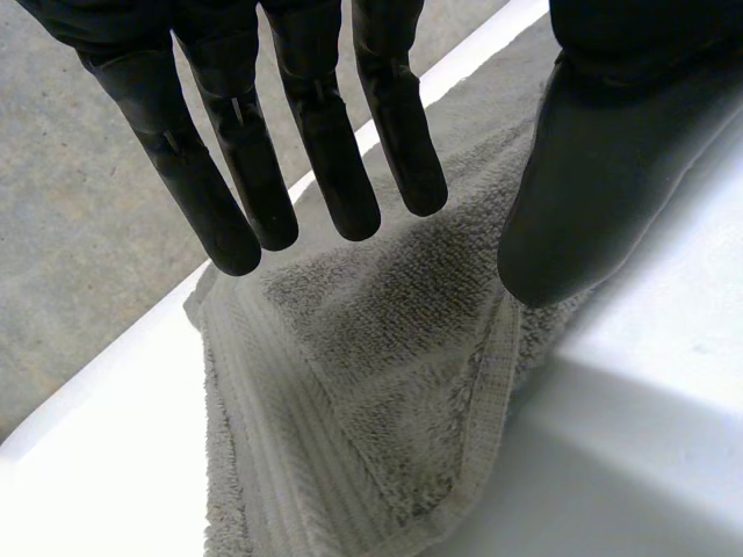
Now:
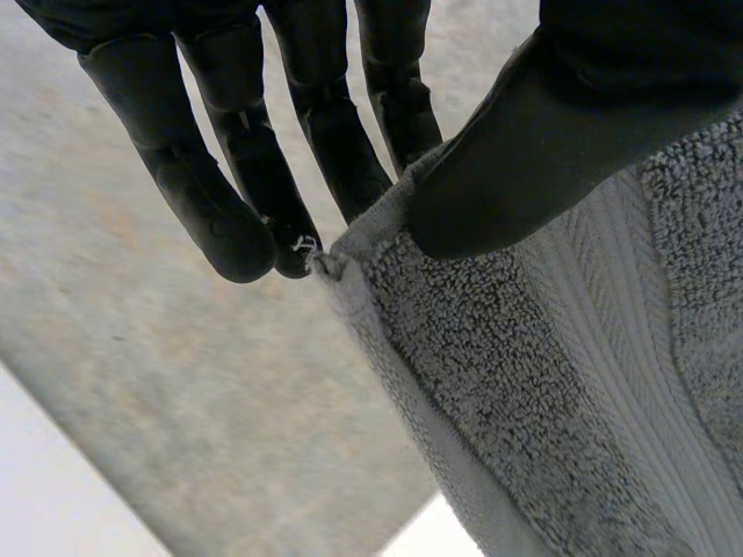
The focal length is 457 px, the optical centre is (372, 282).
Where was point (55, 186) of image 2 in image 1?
out of view
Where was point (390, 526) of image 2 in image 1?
[141, 300]
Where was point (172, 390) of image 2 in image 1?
out of view
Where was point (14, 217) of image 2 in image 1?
out of view
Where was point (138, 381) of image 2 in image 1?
out of view
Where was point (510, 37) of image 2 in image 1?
out of view
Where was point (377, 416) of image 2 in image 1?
[118, 173]
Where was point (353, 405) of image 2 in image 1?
[81, 156]
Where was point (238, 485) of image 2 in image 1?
out of view
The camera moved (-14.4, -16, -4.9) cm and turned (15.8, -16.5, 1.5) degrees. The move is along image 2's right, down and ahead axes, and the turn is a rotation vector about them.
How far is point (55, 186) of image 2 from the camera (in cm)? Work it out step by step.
Match in image 1: out of view, so can't triangulate
Estimated depth ≈ 61.7 cm
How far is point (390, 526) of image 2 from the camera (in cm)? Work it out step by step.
Match in image 1: (141, 300)
Lens distortion: small
Corrected for the turn = (141, 300) rotated by (-15.8, 16.5, -1.5) degrees = (284, 428)
Disparity in x = 284 − 390 = -106 px
Pixels from centre = 284 − 372 = -88 px
Depth = (focal length × move right − pixels from centre × move ahead) / disparity = (457 × (-14.4) − (-88) × (-4.9)) / (-106) = (-6580.8 − 431.2) / (-106) = -7012 / (-106) = 66.2 cm
